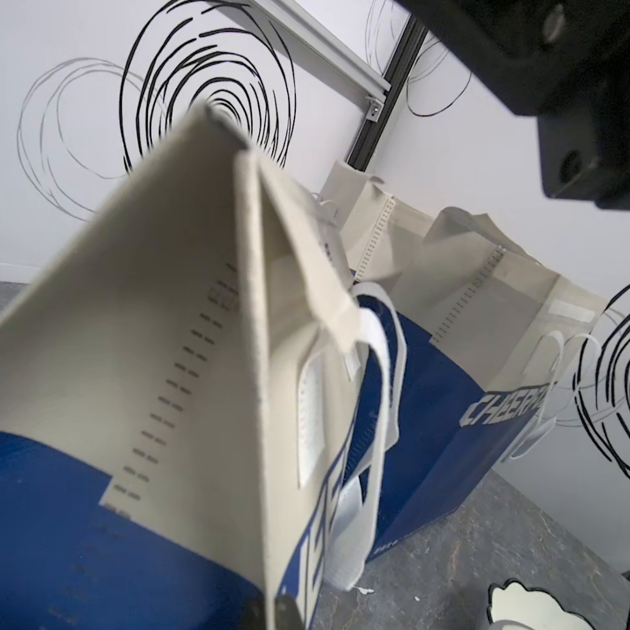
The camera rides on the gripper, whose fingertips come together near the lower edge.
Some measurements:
Is the bag at [494, 317] further left than the gripper is?
[A] Yes
[B] No

B

Compute the depth of the bag at [494, 317] in camera coordinates.
[A] 21.8 centimeters
[B] 31.0 centimeters

B

